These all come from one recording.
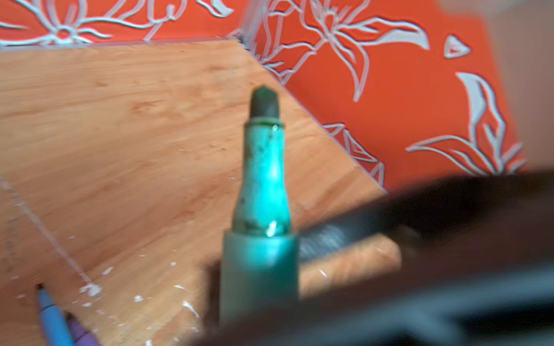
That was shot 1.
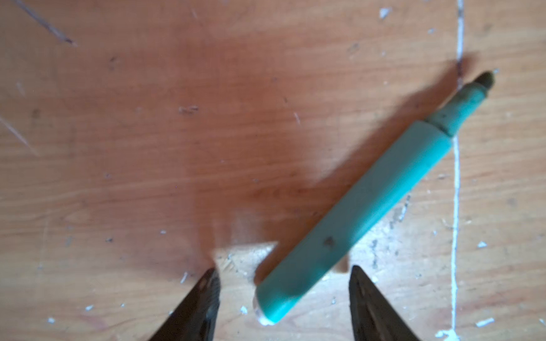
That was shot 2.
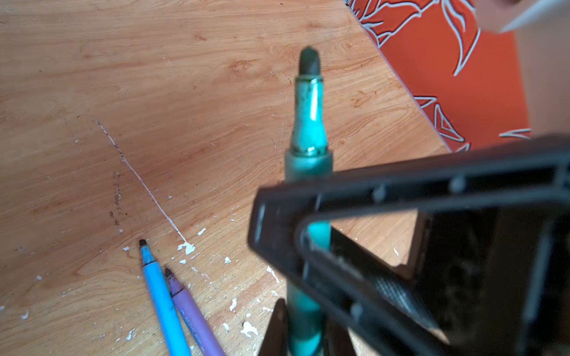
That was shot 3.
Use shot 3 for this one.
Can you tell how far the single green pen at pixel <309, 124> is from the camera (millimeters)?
62

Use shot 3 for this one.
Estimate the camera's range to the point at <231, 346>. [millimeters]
244

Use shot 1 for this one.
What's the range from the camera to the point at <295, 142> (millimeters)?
560

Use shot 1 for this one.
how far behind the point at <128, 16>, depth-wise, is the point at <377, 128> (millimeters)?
176

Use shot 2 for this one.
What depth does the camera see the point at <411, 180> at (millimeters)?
74

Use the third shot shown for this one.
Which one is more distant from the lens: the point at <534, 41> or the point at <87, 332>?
point at <87, 332>

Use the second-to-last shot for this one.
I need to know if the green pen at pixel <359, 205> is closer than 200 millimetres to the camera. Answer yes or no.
Yes

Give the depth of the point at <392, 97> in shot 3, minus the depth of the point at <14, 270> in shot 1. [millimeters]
273

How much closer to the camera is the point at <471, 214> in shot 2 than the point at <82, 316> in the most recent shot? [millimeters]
124

